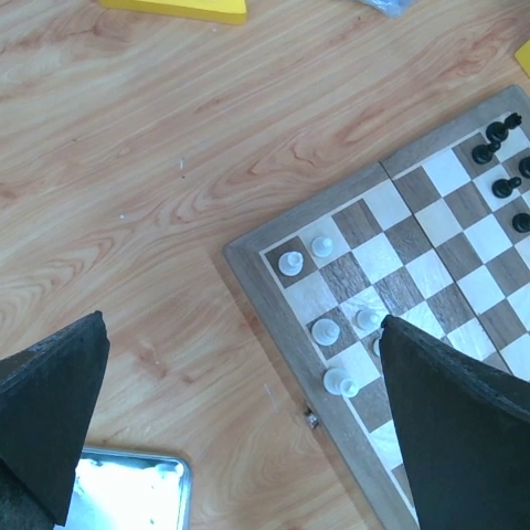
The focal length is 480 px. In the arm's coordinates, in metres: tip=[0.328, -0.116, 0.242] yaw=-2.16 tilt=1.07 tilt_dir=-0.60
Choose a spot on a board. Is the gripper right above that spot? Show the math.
Board: pixel (433, 262)
Going straight down, the gripper lands at: (236, 344)
Error right in the picture: about 0.152 m
Error up in the picture: about 0.063 m
Picture right, in the arm's axes = (cos(yaw), sin(yaw)) = (cos(-2.16), sin(-2.16)) = (-0.556, -0.831)
Picture up, in the arm's axes = (-sin(yaw), cos(yaw)) = (0.831, -0.556)
Move = error right * picture right + error up * picture up = 0.152 * (-0.556, -0.831) + 0.063 * (0.831, -0.556) = (-0.032, -0.161) m
Target = tip + move = (0.328, -0.116) + (-0.032, -0.161) = (0.296, -0.277) m
Distance to move = sqrt((-0.032)^2 + (-0.161)^2) = 0.164 m
Lined up (within 0.02 m)? 0.164 >= 0.02, so no
